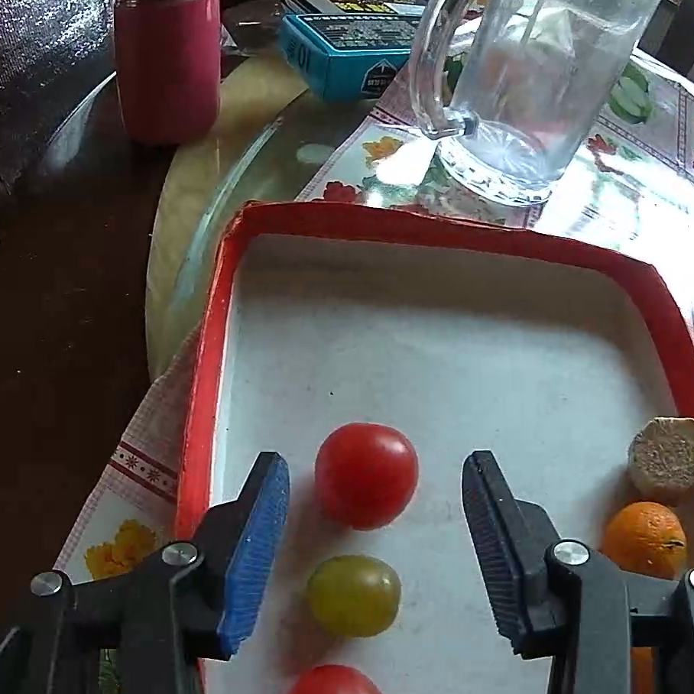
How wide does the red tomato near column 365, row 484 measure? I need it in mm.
31 millimetres.

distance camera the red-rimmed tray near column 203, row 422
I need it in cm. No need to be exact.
13 centimetres.

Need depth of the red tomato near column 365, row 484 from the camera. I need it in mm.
131 millimetres.

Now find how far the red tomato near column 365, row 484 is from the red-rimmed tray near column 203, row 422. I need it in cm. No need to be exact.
5 centimetres.

